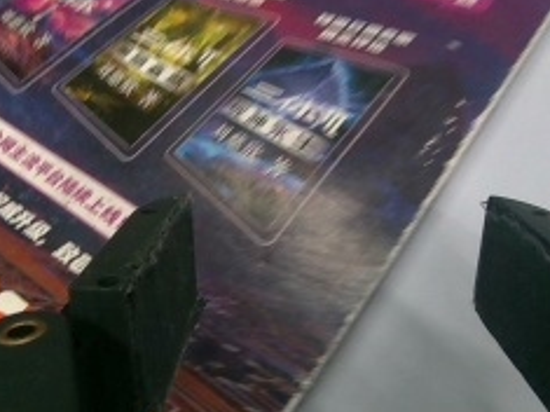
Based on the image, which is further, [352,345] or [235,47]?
[235,47]

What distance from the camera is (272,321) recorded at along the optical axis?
0.112 metres

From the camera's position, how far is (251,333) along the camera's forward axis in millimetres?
111

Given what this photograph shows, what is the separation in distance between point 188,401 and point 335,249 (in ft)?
0.153

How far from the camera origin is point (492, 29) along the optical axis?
6.31 inches

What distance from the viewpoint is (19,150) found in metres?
0.145

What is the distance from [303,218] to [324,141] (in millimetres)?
26

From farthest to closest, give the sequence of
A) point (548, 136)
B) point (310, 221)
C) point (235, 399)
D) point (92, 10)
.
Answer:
point (92, 10), point (548, 136), point (310, 221), point (235, 399)

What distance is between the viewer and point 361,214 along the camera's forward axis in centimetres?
12.5

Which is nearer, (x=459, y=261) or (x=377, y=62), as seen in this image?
(x=459, y=261)

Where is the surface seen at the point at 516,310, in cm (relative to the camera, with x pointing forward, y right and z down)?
(8.2, 4.0, 1.7)

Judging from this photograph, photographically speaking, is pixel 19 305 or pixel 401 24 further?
pixel 401 24

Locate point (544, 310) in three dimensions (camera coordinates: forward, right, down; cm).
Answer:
(7.5, 4.1, 1.6)

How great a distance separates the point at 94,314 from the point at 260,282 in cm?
5.5

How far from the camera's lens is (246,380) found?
106 millimetres

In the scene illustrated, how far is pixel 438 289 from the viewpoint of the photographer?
0.123 metres

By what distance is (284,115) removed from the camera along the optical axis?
0.476ft

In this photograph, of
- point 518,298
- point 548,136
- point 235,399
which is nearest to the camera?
point 518,298

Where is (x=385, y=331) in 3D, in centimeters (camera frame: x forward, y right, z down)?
(11.8, 2.6, 3.0)

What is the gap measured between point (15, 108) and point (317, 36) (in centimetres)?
9.4

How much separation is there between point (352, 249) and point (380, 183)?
2.1 cm

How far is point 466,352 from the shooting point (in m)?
0.114

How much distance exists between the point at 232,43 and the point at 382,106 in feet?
0.175
